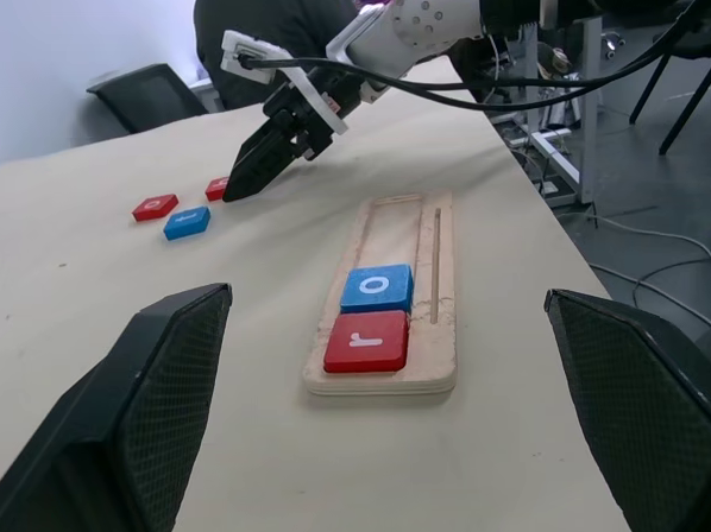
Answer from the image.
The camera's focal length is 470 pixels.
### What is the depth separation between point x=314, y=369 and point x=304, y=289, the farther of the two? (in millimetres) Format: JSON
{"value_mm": 69}

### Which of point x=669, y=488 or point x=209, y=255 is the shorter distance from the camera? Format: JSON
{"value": "point x=669, y=488"}

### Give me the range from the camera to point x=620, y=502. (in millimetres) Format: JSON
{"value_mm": 75}

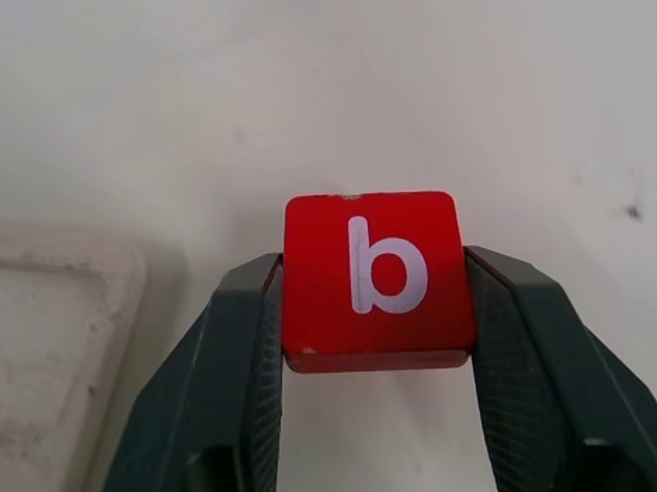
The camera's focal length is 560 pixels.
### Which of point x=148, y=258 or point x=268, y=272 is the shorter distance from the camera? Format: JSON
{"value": "point x=268, y=272"}

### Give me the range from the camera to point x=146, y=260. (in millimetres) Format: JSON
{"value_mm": 129}

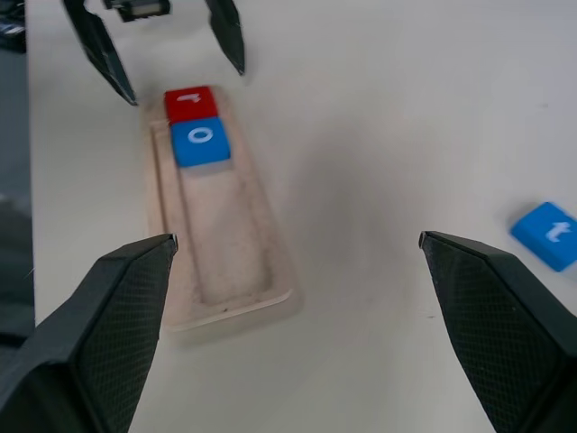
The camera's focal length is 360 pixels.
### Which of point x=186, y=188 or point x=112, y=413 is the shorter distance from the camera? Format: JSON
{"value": "point x=112, y=413"}

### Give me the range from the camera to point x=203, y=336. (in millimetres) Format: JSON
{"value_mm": 163}

